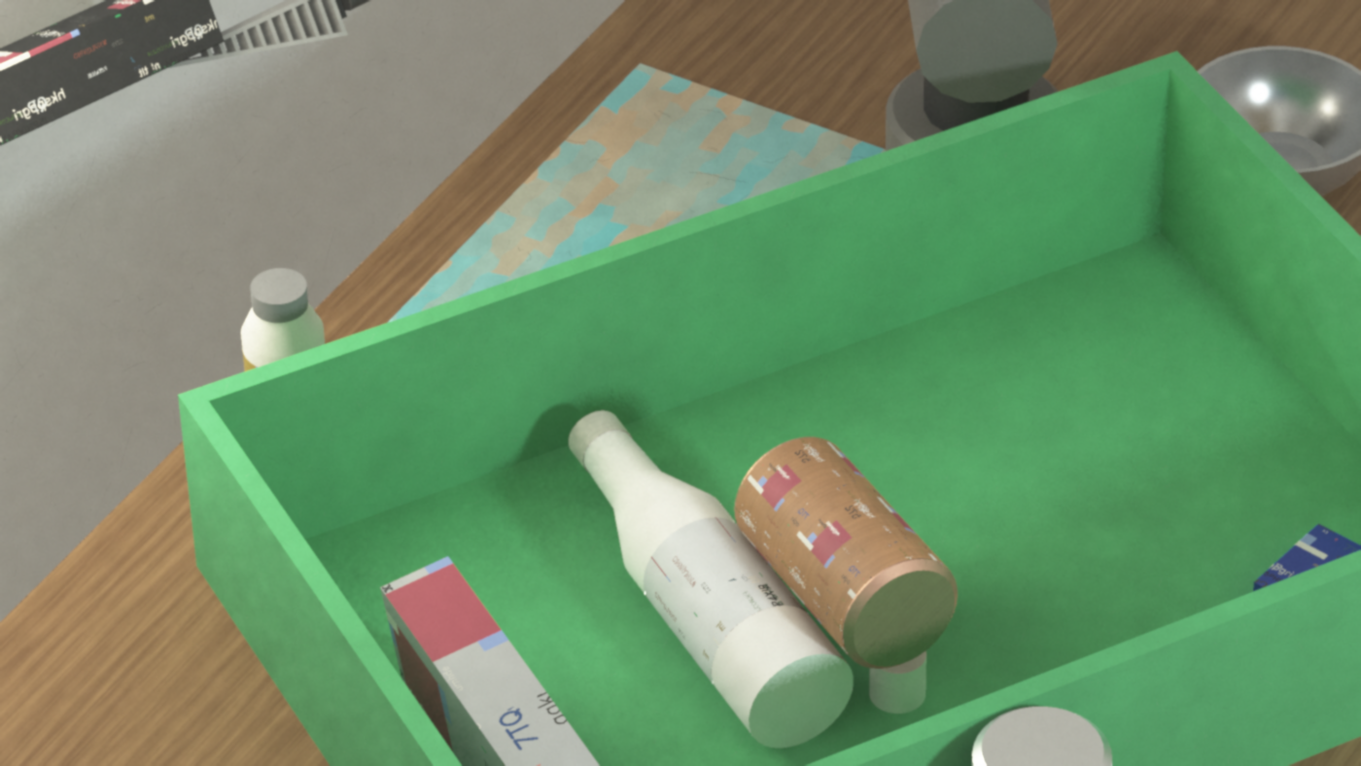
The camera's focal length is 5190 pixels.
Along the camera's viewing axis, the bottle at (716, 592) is 2.63 m out.
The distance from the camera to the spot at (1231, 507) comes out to 2.75 m.
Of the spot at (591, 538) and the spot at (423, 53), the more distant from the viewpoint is the spot at (423, 53).
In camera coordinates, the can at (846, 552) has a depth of 2.58 m.
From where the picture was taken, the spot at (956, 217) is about 2.84 m away.
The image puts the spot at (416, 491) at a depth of 2.77 m.
